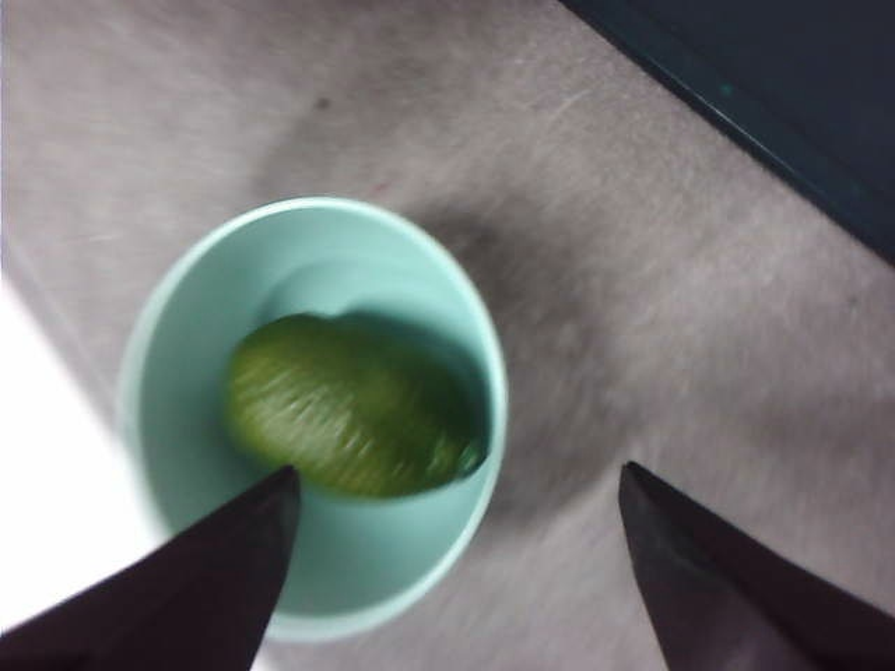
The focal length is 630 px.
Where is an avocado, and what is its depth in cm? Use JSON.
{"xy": [348, 404], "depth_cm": 18.5}
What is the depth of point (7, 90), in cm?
30.4
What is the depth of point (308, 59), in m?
0.25
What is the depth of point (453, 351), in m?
0.21
